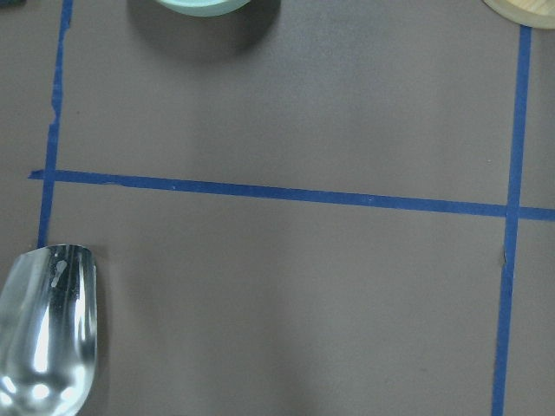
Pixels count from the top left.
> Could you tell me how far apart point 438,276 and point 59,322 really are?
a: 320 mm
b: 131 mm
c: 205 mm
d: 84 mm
a: 320 mm
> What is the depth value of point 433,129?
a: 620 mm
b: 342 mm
b: 342 mm
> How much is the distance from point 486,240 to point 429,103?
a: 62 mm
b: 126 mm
b: 126 mm
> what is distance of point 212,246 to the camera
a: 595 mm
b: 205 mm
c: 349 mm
c: 349 mm
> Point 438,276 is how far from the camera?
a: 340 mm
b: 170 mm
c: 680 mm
a: 340 mm
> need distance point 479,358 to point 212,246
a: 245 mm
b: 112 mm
a: 245 mm
